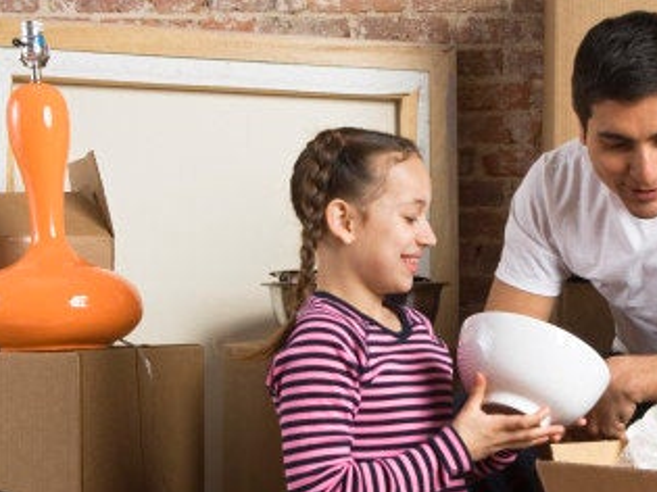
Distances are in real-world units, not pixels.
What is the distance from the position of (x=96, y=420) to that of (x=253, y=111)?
0.94m

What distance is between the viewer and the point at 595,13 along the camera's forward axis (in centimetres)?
232

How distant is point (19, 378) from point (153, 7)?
114 centimetres

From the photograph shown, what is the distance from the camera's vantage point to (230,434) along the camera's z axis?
2.46 meters

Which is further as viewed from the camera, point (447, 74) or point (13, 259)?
point (447, 74)

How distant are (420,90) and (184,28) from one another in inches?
18.7

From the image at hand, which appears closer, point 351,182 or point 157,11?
point 351,182

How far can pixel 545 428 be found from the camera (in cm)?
149

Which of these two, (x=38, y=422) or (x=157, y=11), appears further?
(x=157, y=11)

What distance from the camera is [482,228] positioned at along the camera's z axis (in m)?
2.72

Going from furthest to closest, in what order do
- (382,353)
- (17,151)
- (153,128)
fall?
(153,128), (17,151), (382,353)

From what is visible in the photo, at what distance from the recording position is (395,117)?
2646mm

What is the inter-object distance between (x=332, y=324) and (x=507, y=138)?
1.26 m

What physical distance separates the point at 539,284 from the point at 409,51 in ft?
2.37

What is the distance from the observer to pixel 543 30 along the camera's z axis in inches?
107

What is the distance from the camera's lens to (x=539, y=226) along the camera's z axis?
2.08 metres

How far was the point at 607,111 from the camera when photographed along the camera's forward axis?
5.92ft

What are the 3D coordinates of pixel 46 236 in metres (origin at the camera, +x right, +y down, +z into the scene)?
(-0.38, -0.01, 1.92)

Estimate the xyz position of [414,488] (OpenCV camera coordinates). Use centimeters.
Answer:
(9, 27, 152)

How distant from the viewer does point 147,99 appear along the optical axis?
2595 millimetres

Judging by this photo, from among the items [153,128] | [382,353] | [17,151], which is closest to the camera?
[382,353]

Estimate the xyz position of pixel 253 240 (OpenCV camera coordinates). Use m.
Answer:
(-0.14, -0.01, 2.62)

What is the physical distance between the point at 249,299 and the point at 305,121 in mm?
354
